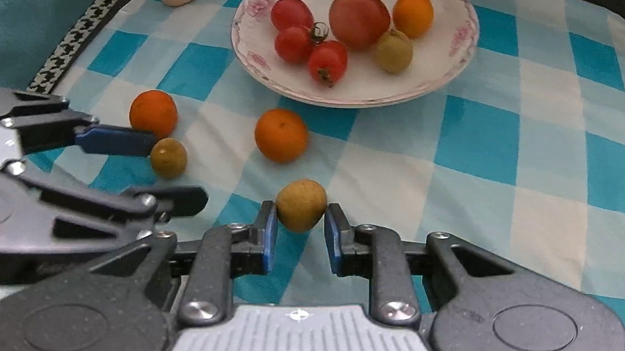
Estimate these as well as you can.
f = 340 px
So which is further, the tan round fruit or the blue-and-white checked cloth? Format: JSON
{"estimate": "blue-and-white checked cloth"}
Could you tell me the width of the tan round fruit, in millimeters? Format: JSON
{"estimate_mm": 22}
